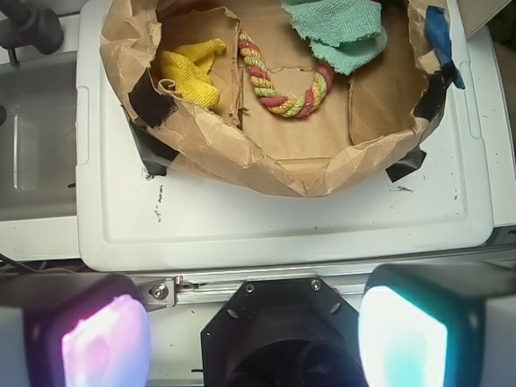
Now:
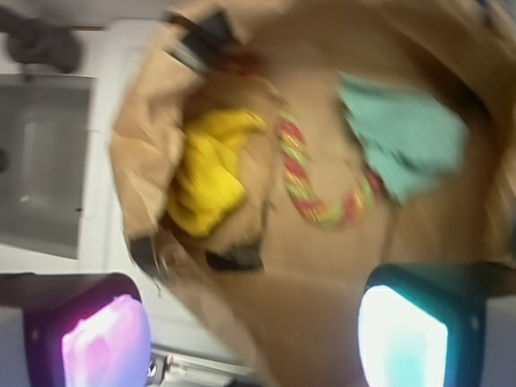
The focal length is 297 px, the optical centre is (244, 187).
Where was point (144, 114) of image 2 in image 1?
[128, 11]
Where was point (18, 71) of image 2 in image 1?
[6, 60]
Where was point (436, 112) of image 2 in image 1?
[357, 2]
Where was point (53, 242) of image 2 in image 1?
[51, 205]
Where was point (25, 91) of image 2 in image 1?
[14, 81]
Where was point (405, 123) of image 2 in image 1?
[336, 16]
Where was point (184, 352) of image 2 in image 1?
[193, 269]
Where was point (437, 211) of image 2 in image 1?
[384, 90]
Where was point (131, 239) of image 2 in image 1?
[131, 90]
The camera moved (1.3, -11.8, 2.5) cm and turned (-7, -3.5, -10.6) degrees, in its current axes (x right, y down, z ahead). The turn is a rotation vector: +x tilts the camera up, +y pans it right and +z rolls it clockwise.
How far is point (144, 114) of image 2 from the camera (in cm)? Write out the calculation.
Match in image 1: (128, 11)
Lens distortion: too large to triangulate
Depth ≈ 15.9 cm
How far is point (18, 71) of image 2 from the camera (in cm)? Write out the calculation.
Match in image 1: (6, 60)
Lens distortion: too large to triangulate
Depth ≈ 31.1 cm
